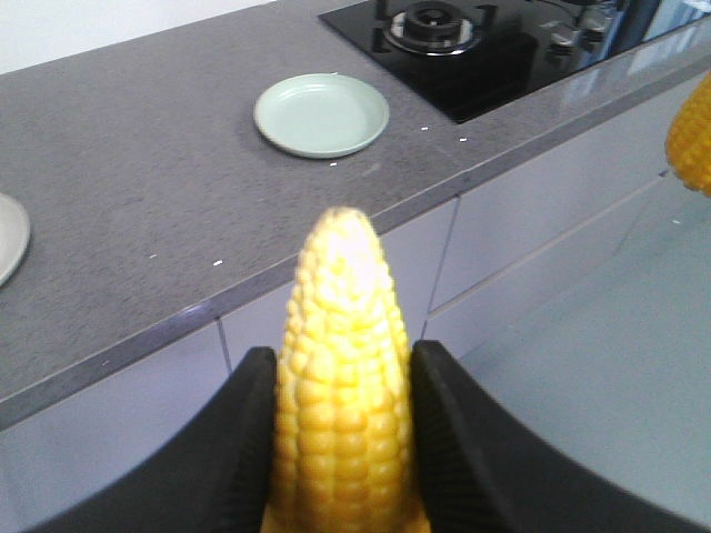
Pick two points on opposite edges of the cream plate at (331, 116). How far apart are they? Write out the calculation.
True size ~ 19.7 cm
Edge pixels: (254, 116), (388, 116)
Size in pixels = 388 - 254 = 134 px
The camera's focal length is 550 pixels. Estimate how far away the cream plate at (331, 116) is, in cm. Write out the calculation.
Distance from the camera = focal length * true size / size in pixels = 550 * 19.7 / 134 = 80.9 cm
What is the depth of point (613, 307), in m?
1.668
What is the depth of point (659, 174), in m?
1.372
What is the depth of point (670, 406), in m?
1.459
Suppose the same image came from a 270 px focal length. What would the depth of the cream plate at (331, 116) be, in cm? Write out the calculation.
Distance from the camera = focal length * true size / size in pixels = 270 * 19.7 / 134 = 39.7 cm
